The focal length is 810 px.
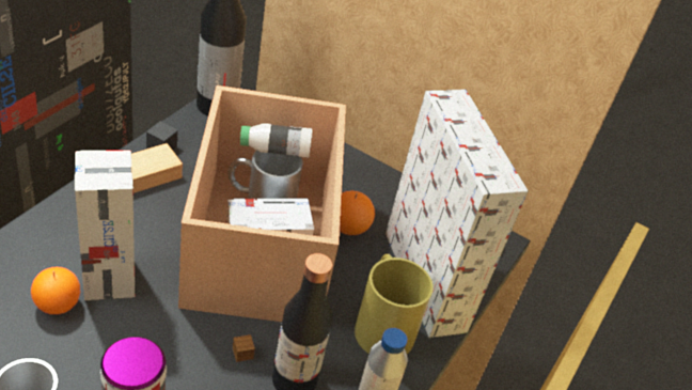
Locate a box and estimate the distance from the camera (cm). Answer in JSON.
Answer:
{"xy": [106, 223], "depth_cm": 102.3}

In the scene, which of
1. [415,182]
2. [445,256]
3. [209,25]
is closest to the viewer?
[445,256]

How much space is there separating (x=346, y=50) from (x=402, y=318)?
2.060 ft

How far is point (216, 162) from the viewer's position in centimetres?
132.8

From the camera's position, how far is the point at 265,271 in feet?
3.526

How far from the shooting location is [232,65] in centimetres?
138.5

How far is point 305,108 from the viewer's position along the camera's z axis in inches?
49.30

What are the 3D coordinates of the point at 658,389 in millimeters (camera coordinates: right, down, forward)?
(893, 556, 2353)

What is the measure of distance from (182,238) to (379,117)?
0.624 metres

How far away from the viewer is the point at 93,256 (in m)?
1.059

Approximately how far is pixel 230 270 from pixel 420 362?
0.294 metres

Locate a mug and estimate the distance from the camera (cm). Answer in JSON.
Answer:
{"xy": [268, 183], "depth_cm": 122.2}

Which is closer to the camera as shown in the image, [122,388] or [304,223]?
[122,388]

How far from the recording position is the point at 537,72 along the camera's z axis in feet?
4.365

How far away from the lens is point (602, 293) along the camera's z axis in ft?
3.676

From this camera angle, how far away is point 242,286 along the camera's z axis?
43.17 inches

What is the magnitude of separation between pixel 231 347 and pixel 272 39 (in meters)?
0.719

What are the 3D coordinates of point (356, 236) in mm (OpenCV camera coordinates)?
(16, 66, 1292)

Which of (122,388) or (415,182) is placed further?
(415,182)

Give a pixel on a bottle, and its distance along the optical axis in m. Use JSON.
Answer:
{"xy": [383, 372], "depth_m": 1.002}
